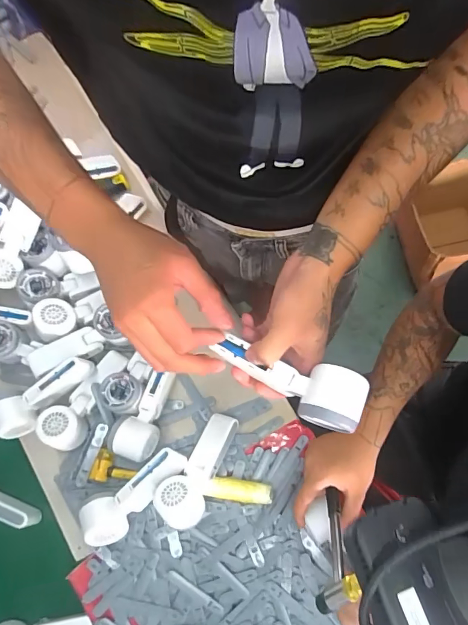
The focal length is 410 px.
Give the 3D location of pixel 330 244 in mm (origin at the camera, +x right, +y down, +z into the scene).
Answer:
(92, -56, 383)

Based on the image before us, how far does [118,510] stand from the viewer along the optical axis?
53.3 cm

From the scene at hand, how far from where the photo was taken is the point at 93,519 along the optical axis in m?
0.536

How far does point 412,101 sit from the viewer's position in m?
0.378

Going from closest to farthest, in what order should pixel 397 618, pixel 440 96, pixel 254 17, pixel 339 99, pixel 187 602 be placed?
pixel 397 618 < pixel 254 17 < pixel 339 99 < pixel 440 96 < pixel 187 602

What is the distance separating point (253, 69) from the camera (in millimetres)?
296

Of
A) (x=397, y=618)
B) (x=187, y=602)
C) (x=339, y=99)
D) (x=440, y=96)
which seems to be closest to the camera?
(x=397, y=618)

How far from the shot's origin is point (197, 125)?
35.8 centimetres

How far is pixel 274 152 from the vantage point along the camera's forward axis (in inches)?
14.08

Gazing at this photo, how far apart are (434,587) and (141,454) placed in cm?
46.9

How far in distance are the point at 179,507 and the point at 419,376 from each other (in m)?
0.375

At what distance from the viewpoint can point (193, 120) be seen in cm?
35.7

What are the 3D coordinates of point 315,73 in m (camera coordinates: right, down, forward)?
(0.056, -0.147, 0.293)

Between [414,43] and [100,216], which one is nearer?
[414,43]

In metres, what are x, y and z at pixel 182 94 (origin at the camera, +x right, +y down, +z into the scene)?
(-0.032, -0.150, 0.344)

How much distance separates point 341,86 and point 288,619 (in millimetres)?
594

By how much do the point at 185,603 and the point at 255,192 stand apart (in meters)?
0.529

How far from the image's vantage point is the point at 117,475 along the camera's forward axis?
58.6 cm

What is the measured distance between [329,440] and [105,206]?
14.97 inches

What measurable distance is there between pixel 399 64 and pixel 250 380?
0.277 metres

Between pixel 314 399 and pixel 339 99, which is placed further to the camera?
pixel 314 399

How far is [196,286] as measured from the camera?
0.373 metres
